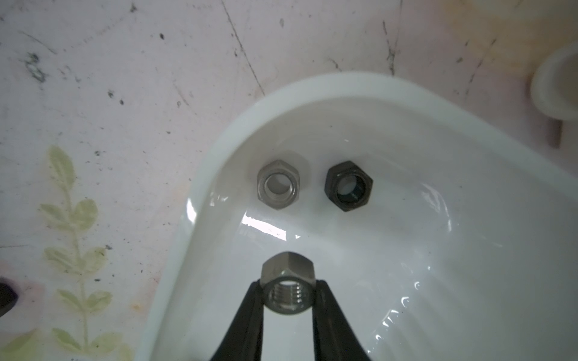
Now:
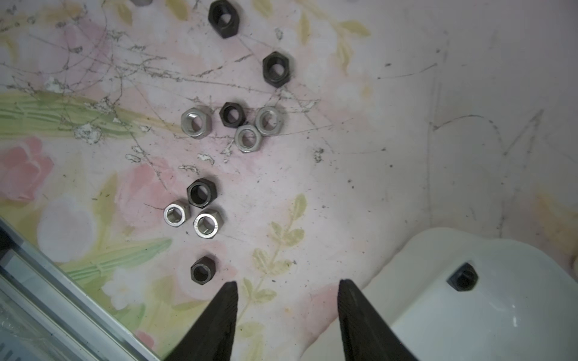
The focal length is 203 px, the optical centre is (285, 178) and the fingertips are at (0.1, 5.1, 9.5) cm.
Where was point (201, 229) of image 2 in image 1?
out of view
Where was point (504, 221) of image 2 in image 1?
[396, 58]
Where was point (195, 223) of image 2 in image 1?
out of view
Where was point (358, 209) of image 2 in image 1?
[152, 136]
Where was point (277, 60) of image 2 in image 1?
out of view
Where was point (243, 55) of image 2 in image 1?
out of view
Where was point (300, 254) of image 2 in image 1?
[109, 234]
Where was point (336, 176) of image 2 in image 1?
[85, 94]
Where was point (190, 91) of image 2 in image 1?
out of view
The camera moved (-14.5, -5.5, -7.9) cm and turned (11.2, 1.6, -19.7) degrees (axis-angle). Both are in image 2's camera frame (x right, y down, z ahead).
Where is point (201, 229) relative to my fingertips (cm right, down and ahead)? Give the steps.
In image 1: out of view, so can't triangulate
Depth ≈ 19.4 cm
Right of the camera ≈ -8.1 cm
Down from the camera ≈ 4.6 cm
From the fingertips = (right, down, depth) − fingertips = (-8.1, 4.6, 19.4) − (0.1, 5.1, 9.5) = (-8.2, -0.5, 9.9) cm
Between the fingers? no
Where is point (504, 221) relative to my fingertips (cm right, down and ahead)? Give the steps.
In image 1: (396, 58)
Lens distortion: small
Without the rotation = (396, 58) rotated by (-11.2, -1.6, 19.7) degrees = (406, 145)
Shift in x = 406 − 504 = -98 px
Pixels from centre = 406 − 285 = 121 px
Depth = (focal length × move right − pixels from centre × move ahead) / shift = (203 × (-14.5) − 121 × (-7.9)) / (-98) = (-2943.5 − (-955.9)) / (-98) = -1987.6 / (-98) = 20.3 cm
Right of the camera ≈ 22.0 cm
Down from the camera ≈ 4.1 cm
From the fingertips = (right, down, depth) − fingertips = (22.0, 4.1, 20.3) − (0.1, 5.1, 9.5) = (21.9, -1.0, 10.8) cm
Between the fingers? no
